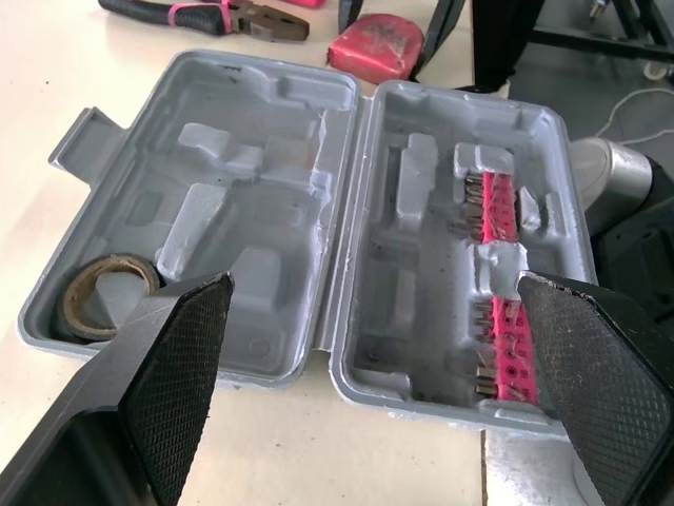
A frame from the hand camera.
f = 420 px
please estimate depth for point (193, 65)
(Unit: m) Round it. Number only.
0.26
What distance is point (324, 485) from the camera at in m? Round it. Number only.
0.16
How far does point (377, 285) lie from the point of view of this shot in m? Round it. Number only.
0.20
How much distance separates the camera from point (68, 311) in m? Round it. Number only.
0.17
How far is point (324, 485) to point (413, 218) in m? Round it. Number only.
0.13
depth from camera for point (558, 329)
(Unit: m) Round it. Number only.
0.09
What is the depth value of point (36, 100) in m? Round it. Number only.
0.26
